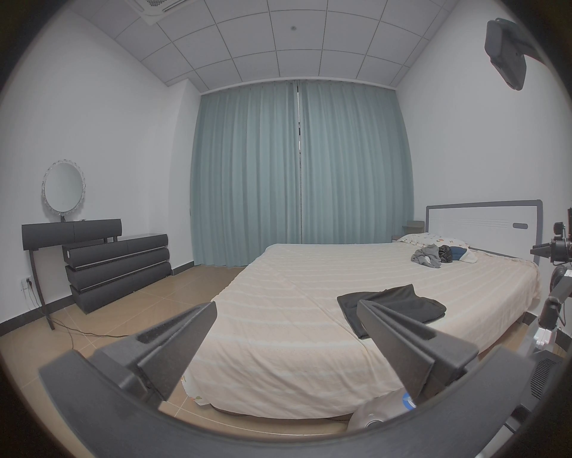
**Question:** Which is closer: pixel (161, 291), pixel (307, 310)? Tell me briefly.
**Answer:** Pixel (307, 310).

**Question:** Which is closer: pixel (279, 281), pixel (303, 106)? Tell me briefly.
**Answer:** Pixel (279, 281).

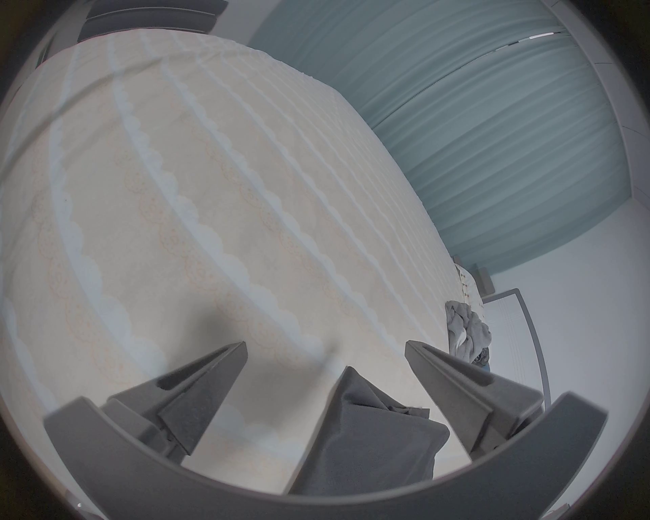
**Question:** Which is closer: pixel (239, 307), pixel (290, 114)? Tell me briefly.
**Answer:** Pixel (239, 307).

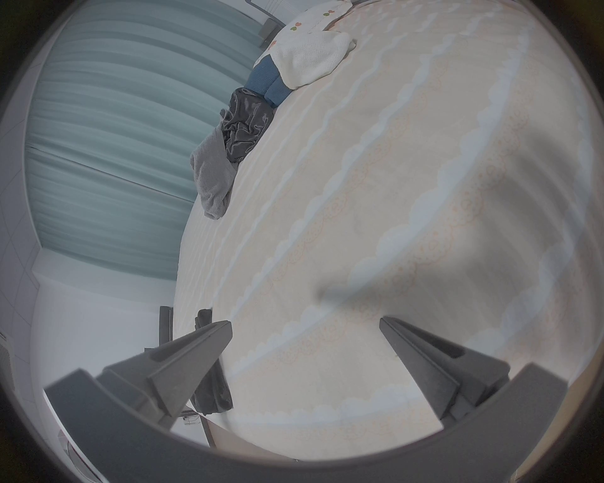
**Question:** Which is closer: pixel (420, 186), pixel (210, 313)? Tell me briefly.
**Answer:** Pixel (420, 186).

